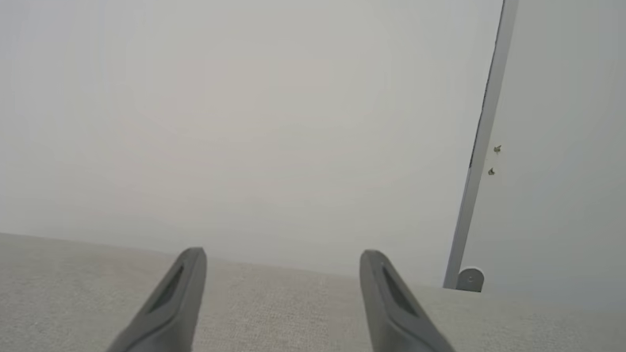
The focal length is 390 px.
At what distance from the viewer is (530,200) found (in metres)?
0.66

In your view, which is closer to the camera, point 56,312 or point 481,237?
point 56,312

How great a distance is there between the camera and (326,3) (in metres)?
0.56

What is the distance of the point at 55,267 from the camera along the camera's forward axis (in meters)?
0.41

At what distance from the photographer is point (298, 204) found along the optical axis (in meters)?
0.65

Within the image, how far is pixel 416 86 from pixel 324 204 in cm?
22.9

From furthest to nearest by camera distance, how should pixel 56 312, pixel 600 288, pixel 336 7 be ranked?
pixel 600 288
pixel 336 7
pixel 56 312

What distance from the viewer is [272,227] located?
66.7 centimetres

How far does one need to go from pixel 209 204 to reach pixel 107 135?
20.9 cm

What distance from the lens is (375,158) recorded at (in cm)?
62.1

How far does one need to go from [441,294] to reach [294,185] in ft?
0.97

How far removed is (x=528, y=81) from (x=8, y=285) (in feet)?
2.36

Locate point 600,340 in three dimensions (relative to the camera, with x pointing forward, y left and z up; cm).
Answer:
(37.8, -27.1, -15.6)

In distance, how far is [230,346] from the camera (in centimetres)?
31.1

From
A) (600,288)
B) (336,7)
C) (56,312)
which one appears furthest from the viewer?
(600,288)

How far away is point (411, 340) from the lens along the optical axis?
7.7cm

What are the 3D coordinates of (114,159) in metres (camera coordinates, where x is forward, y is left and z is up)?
(0.646, 0.341, 0.028)

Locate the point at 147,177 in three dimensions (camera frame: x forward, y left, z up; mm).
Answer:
(653, 286, -2)

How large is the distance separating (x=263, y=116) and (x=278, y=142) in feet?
0.16

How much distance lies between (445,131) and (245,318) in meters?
0.41

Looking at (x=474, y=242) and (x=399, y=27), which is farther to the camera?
(x=474, y=242)

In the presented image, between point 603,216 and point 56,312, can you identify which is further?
point 603,216

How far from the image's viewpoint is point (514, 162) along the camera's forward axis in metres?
0.64
